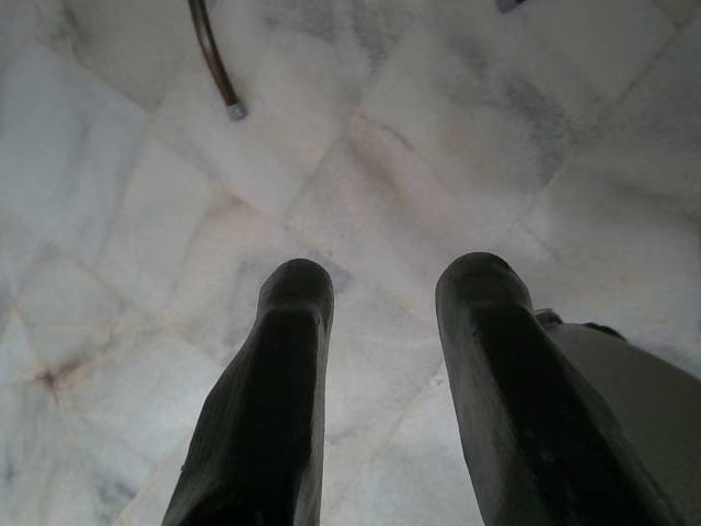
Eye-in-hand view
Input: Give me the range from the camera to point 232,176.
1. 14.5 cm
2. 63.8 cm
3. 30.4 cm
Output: 2
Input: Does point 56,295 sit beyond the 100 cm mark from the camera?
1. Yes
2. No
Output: 2
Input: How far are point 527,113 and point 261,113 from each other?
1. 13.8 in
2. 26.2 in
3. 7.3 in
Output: 1
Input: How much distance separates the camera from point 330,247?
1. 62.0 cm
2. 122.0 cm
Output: 1
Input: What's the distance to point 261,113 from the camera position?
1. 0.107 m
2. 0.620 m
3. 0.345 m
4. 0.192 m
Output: 2
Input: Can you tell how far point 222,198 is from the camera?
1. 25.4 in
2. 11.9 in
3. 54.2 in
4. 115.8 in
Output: 1
